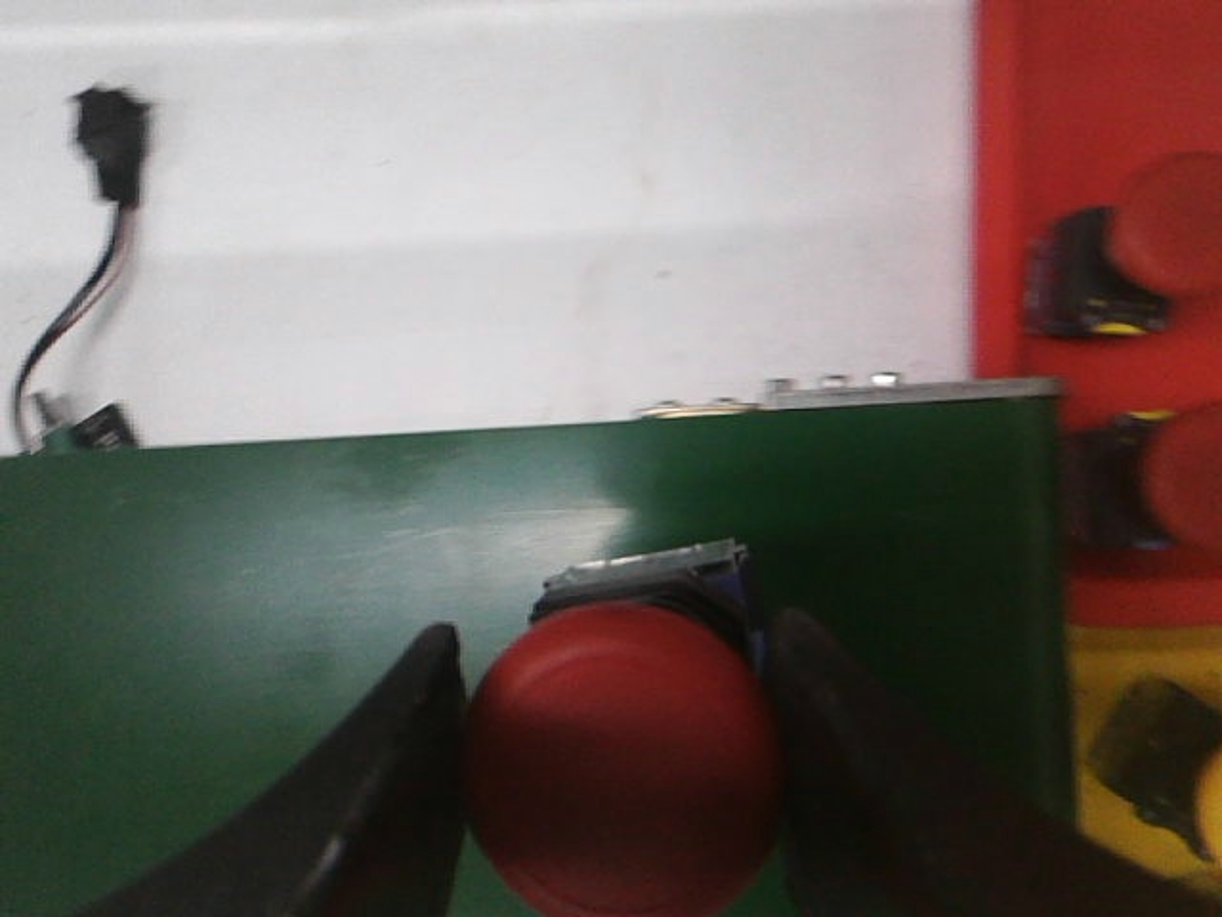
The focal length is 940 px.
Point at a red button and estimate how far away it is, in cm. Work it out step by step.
Location: (623, 755)
Edge pixels: (463, 768), (771, 719)
Apparent size = sqrt((771 - 463)^2 + (768 - 719)^2) = 312 px
Real size ≈ 3.3 cm
Depth = focal length * real size / apparent size = 940 * 3.3 / 312 = 9.9 cm
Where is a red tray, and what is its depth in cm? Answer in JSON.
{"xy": [1089, 113], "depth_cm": 31.5}
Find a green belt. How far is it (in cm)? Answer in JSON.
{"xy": [289, 572], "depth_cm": 25.5}
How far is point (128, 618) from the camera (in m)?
0.257
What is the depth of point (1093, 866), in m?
0.063
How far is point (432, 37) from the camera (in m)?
0.342
